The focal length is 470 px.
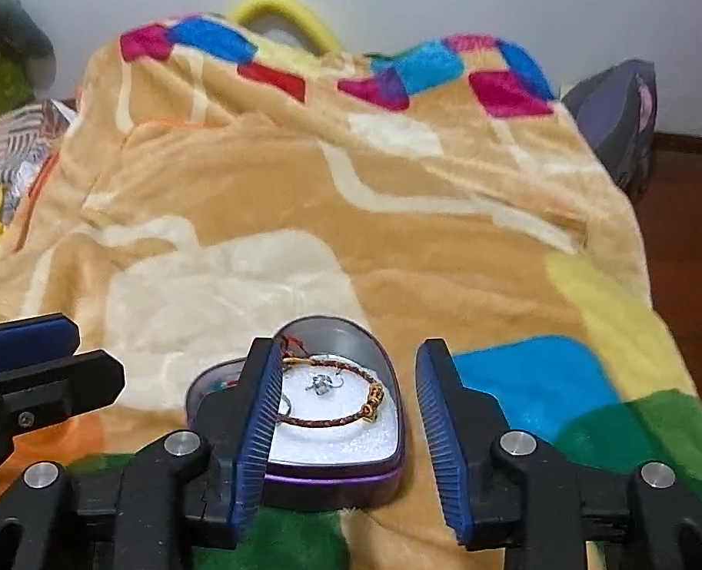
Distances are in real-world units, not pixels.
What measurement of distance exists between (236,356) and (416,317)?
0.361 ft

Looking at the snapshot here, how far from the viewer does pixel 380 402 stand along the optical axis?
0.220 m

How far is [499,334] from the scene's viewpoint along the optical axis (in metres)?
0.268

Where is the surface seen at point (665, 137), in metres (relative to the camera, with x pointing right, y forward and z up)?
(1.212, 1.465, 0.529)

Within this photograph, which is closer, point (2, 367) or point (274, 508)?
point (2, 367)

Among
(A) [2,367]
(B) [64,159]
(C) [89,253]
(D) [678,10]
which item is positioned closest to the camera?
(A) [2,367]

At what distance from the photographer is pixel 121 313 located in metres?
0.297

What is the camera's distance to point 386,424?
0.205 metres

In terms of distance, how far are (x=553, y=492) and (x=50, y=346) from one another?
164mm

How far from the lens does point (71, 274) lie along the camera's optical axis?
317mm

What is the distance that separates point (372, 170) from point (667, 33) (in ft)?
4.963

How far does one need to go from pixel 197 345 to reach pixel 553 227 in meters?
0.319

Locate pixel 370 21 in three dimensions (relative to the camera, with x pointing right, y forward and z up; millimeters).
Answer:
(65, 1311, 814)

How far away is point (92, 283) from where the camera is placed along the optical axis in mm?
313

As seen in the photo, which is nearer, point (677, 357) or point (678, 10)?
point (677, 357)

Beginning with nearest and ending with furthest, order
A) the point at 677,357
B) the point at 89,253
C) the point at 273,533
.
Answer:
the point at 273,533
the point at 677,357
the point at 89,253

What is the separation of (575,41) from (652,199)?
570 millimetres

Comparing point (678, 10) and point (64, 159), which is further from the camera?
point (678, 10)

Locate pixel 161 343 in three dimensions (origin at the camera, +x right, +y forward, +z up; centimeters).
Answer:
(-12.0, 28.4, -3.9)

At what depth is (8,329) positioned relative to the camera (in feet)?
0.447

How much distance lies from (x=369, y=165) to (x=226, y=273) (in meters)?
0.154

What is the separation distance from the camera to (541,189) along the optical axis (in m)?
0.511

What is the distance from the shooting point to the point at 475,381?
9.75 inches
